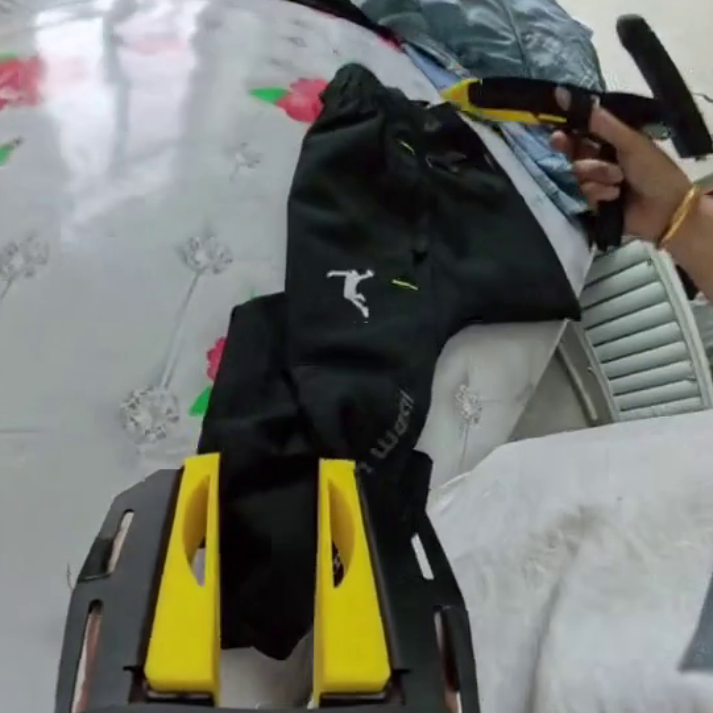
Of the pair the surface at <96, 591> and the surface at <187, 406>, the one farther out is the surface at <187, 406>.
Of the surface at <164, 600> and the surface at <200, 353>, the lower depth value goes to the surface at <164, 600>.
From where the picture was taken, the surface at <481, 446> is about 28 centimetres away.
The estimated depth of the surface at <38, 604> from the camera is 10 centimetres.
